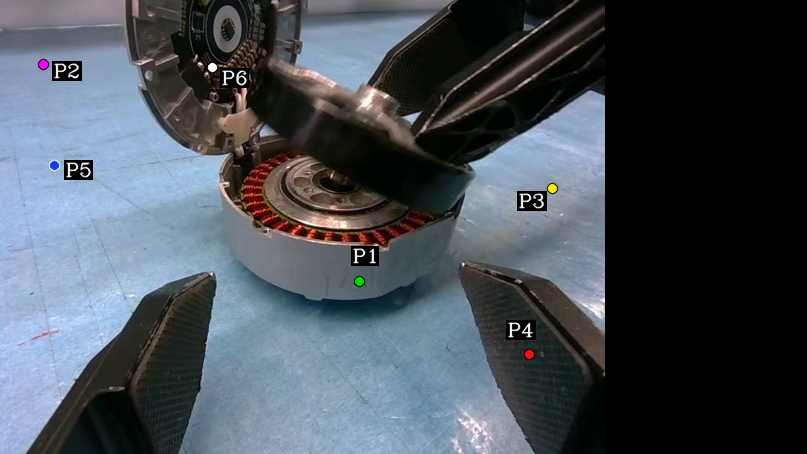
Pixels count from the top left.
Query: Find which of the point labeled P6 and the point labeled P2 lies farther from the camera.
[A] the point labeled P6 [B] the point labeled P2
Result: B
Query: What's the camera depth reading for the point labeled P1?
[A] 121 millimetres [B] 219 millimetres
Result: A
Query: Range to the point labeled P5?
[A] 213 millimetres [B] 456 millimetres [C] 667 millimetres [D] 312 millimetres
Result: A
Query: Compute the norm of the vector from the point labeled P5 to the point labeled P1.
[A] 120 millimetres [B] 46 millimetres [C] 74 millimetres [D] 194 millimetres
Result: D
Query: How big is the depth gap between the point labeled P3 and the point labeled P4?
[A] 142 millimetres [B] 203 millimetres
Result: A
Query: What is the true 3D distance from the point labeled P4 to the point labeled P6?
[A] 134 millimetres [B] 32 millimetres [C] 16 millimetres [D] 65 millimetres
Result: A
